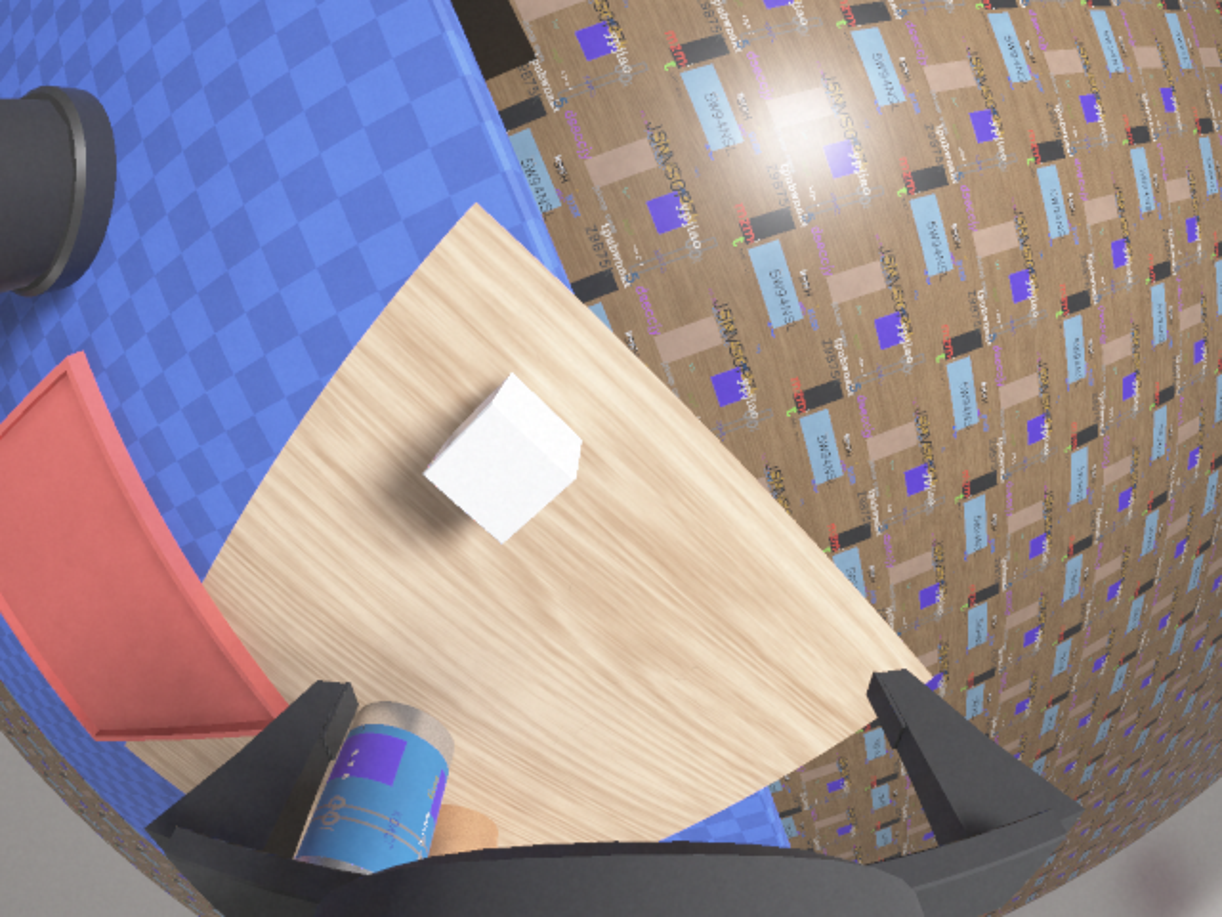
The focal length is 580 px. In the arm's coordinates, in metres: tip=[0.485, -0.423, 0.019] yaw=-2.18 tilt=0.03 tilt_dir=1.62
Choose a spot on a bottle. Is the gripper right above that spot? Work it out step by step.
Bottle: pixel (380, 791)
Where the gripper would land: (613, 479)
Offset right in the image ~ -0.095 m
Offset up in the image ~ -0.116 m
Image right, in the arm's axes = (cos(yaw), sin(yaw)) = (cos(-2.18), sin(-2.18)) = (-0.572, -0.820)
Image up, in the arm's axes = (-sin(yaw), cos(yaw)) = (0.820, -0.572)
Move = offset right * image right + offset up * image up = -0.095 * (-0.572, -0.820) + (-0.116) * (0.820, -0.572) = (-0.041, 0.144) m
Target = tip + move = (0.485, -0.423) + (-0.041, 0.144) = (0.444, -0.279) m
Length of the move = sqrt((-0.041)**2 + 0.144**2) = 0.150 m
Lined up (within 0.02 m)? 0.150 >= 0.02, so no
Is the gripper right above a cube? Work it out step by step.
Cube: pixel (506, 459)
Where the gripper would land: (613, 479)
Offset right in the image ~ -0.029 m
Offset up in the image ~ 0.021 m
Image right, in the arm's axes = (cos(yaw), sin(yaw)) = (cos(-2.18), sin(-2.18)) = (-0.572, -0.820)
Image up, in the arm's axes = (-sin(yaw), cos(yaw)) = (0.820, -0.572)
Move = offset right * image right + offset up * image up = -0.029 * (-0.572, -0.820) + 0.021 * (0.820, -0.572) = (0.034, 0.012) m
Target = tip + move = (0.485, -0.423) + (0.034, 0.012) = (0.519, -0.411) m
Length of the move = sqrt(0.034**2 + 0.012**2) = 0.036 m
Lined up (within 0.02 m)? 0.036 >= 0.02, so no
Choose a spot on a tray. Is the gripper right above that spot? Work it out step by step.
Tray: pixel (111, 581)
Where the gripper would land: (613, 479)
Offset right in the image ~ -0.262 m
Offset up in the image ~ -0.057 m
Image right, in the arm's axes = (cos(yaw), sin(yaw)) = (cos(-2.18), sin(-2.18)) = (-0.572, -0.820)
Image up, in the arm's axes = (-sin(yaw), cos(yaw)) = (0.820, -0.572)
Move = offset right * image right + offset up * image up = -0.262 * (-0.572, -0.820) + (-0.057) * (0.820, -0.572) = (0.103, 0.247) m
Target = tip + move = (0.485, -0.423) + (0.103, 0.247) = (0.588, -0.176) m
Length of the move = sqrt(0.103**2 + 0.247**2) = 0.268 m
Lined up (within 0.02 m)? 0.268 >= 0.02, so no
